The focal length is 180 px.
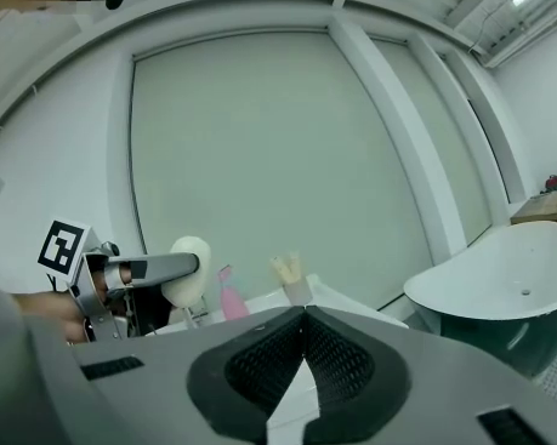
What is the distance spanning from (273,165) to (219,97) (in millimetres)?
585

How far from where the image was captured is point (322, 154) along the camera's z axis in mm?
1012

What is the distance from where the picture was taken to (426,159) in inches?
34.13

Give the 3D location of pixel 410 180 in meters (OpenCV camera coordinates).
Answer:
(0.841, -0.274, 0.971)

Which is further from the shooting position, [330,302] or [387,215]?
[387,215]

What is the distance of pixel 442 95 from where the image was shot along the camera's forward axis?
1177mm

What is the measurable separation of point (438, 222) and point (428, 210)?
0.097 meters

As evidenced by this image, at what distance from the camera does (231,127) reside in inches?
38.92

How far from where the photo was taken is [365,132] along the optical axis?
3.474ft

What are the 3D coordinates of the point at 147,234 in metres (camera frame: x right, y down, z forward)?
(-0.696, 0.067, 0.895)

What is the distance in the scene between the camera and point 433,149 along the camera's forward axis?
0.883 metres

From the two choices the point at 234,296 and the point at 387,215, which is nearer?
the point at 234,296

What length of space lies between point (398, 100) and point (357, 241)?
995 millimetres

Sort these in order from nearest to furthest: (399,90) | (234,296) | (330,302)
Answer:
(330,302) < (234,296) < (399,90)

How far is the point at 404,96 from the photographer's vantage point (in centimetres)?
92.0

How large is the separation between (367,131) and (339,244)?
2.595 feet

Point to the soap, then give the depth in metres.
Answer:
(186, 292), 0.218 metres

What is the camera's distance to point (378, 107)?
1027mm
